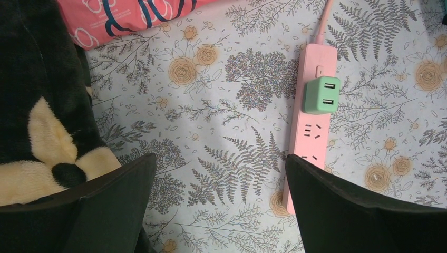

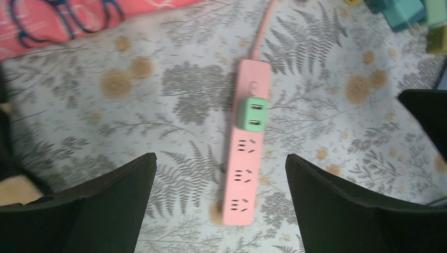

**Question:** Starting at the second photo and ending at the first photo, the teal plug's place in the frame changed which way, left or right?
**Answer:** Right.

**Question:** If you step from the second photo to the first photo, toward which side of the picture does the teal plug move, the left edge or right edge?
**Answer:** Right edge.

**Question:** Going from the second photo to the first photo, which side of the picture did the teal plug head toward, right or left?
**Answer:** Right.

